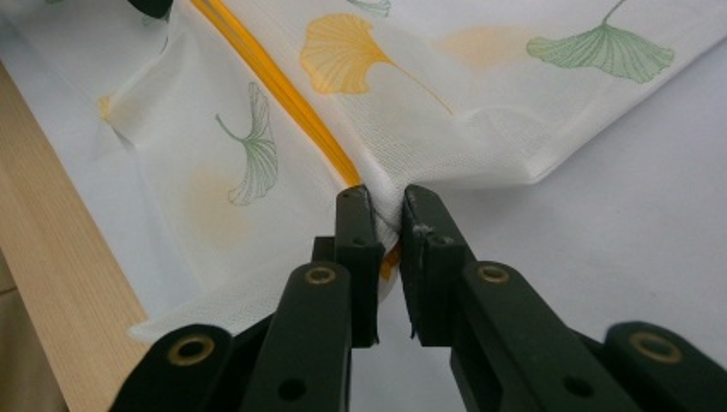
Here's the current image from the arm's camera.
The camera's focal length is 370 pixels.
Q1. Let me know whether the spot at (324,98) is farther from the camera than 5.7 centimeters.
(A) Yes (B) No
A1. (A) Yes

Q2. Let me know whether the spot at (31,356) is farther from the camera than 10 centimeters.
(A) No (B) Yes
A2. (B) Yes

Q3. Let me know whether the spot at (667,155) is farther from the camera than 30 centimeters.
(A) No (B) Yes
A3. (A) No

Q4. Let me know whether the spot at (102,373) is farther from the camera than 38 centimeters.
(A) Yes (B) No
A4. (B) No

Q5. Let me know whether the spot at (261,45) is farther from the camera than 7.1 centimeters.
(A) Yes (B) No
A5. (A) Yes

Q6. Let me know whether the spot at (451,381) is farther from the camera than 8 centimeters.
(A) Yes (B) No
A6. (A) Yes

